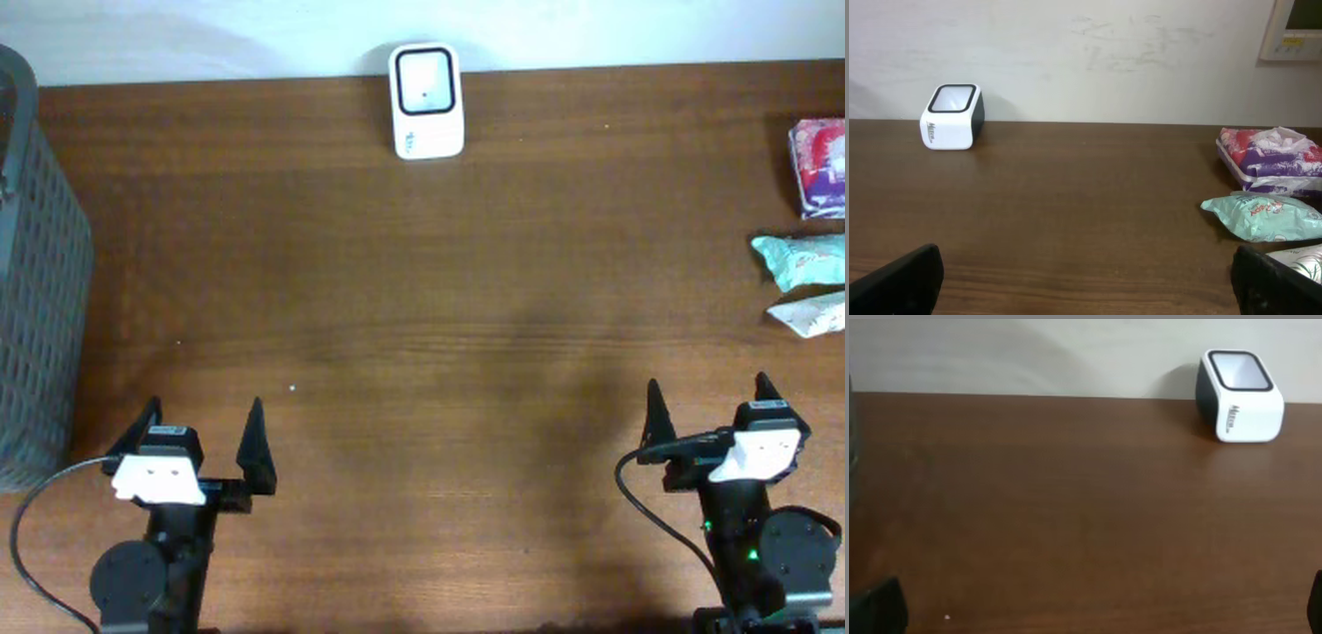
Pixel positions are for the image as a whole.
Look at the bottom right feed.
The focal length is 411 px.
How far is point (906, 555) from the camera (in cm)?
32.5
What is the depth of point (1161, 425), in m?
0.560
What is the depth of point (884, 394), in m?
0.583
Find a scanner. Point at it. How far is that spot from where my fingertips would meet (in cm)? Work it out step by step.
Where the fingertips would meet: pixel (1106, 595), depth ~ 9.5 cm
Scanner: pixel (1241, 396), depth ~ 50.8 cm
Ahead = object depth - fingertip depth = 50.8 - 9.5 = 41.3 cm
Right of the fingertips ~ 16.4 cm
Down from the fingertips ~ -10.2 cm
Distance = sqrt(ahead**2 + right**2 + down**2) = sqrt(41.3**2 + 16.4**2 + (-10.2)**2) = 45.6 cm
